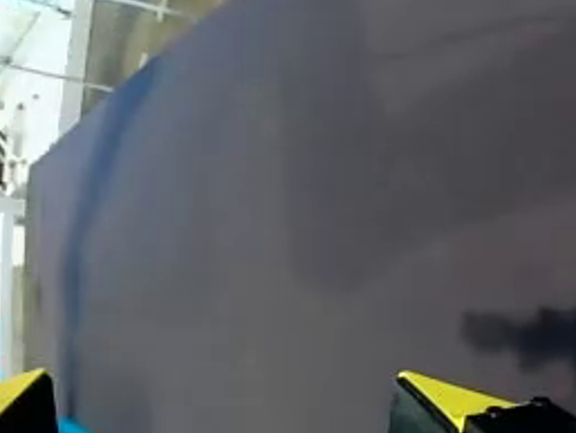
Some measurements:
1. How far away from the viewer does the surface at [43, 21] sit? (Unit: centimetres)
341.8 cm
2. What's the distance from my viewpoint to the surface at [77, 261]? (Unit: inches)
33.7 in
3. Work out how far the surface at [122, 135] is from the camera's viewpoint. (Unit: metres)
0.774 m
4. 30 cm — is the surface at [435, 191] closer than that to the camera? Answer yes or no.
no
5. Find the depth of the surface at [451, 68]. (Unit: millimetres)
375 mm
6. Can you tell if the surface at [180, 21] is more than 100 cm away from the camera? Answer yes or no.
yes
